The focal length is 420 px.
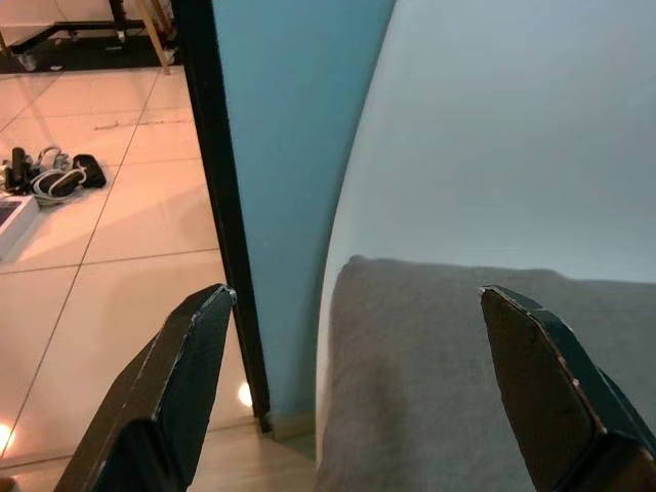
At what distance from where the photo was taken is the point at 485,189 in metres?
0.339

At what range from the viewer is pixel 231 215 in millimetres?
447

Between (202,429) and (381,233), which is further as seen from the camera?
(381,233)

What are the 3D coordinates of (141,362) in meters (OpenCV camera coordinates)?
(-0.035, 0.022, 0.076)

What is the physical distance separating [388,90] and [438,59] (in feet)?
0.131

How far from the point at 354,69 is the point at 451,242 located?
17.1cm

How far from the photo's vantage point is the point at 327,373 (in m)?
0.315

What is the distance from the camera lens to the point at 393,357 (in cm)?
30.8

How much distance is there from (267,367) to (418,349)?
0.376m

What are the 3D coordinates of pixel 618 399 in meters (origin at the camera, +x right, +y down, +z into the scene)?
(0.048, 0.026, 0.069)

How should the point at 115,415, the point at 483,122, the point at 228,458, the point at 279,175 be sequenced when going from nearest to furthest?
the point at 115,415 → the point at 483,122 → the point at 279,175 → the point at 228,458

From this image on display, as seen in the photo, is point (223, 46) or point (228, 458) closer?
point (223, 46)

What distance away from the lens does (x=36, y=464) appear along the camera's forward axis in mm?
714

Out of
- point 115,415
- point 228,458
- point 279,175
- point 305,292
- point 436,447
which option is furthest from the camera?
point 228,458

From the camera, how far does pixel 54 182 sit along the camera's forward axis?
4.079 feet

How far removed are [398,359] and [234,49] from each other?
0.276m

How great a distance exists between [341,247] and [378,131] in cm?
10.1

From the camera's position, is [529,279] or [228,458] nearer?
[529,279]

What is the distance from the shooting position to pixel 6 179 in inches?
49.52

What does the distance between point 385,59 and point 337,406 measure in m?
0.247

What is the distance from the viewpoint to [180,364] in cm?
7.7

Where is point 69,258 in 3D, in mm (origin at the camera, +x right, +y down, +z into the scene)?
(-679, 41, 1068)

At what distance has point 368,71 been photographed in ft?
1.183
